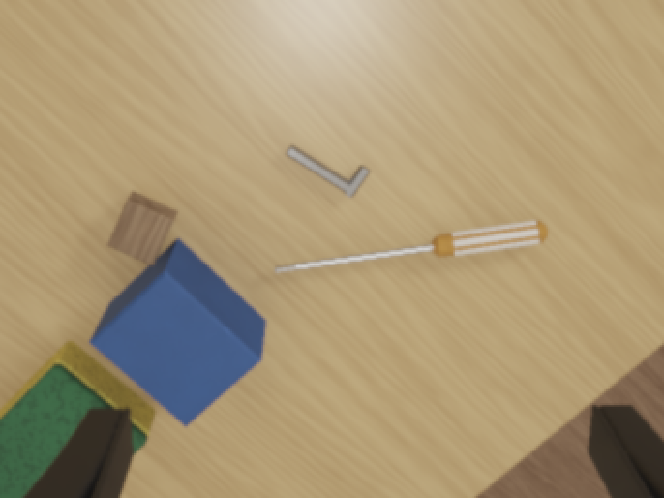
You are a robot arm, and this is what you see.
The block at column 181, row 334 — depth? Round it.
Around 42 cm.
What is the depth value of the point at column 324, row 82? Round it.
Its depth is about 43 cm.
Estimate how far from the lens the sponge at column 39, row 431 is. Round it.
Depth: 46 cm.
